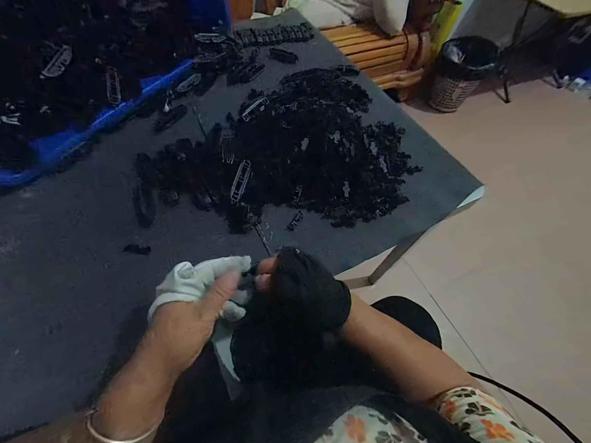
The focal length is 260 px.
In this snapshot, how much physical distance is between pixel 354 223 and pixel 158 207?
0.319 metres

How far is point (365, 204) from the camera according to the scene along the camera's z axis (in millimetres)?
427

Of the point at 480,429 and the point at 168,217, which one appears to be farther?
the point at 168,217

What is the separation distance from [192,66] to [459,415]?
756 mm

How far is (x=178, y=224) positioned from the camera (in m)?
0.410

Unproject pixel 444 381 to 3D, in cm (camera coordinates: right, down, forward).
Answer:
(17.9, 19.3, 31.0)

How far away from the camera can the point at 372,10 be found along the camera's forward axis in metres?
1.252

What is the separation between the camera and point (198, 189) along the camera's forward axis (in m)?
0.432

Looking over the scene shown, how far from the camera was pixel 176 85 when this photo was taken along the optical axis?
55.6cm

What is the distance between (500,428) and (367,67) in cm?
148.7

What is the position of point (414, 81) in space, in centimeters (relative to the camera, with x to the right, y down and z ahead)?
(61.1, -71.9, 132.3)

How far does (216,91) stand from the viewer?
589 millimetres

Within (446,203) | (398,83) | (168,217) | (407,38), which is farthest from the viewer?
(398,83)

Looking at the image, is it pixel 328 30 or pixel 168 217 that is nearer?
pixel 168 217

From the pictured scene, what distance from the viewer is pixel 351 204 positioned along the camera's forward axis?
1.407ft

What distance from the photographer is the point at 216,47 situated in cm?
61.6

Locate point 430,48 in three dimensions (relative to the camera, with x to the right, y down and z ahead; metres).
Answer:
(0.779, -0.997, 1.483)

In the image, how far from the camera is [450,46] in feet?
4.682

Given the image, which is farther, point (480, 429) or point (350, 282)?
point (350, 282)

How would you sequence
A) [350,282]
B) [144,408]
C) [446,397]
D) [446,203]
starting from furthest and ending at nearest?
1. [350,282]
2. [446,203]
3. [446,397]
4. [144,408]

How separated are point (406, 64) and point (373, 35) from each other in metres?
0.216

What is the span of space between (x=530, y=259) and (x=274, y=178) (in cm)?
54.2

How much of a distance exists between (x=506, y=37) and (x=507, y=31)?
30 millimetres
